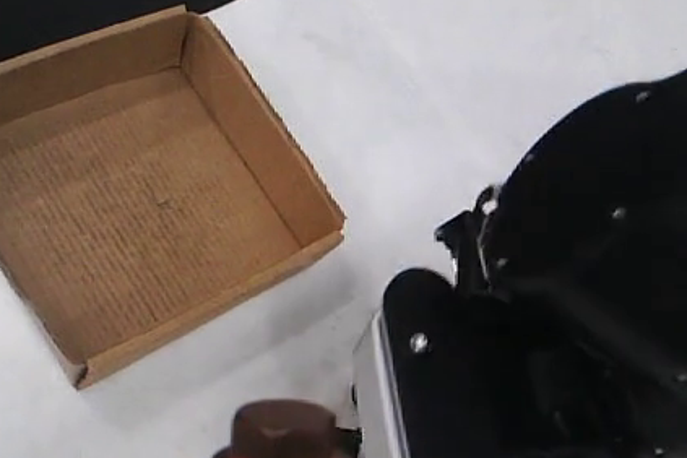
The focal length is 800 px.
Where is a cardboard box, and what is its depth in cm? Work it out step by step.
Position in the image: (133, 190)
Edges: (59, 44), (213, 317)
Span in pixels = √((213 − 59)² + (317 − 44)²) = 313 px
Real span ≈ 15.8 cm
Depth = focal length × real span ÷ span in pixels = 800 × 15.8 ÷ 313 = 40.4 cm
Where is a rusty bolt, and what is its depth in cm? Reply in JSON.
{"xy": [281, 442], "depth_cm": 10.4}
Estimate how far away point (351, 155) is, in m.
0.485
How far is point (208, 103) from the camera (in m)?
0.459
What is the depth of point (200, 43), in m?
0.445
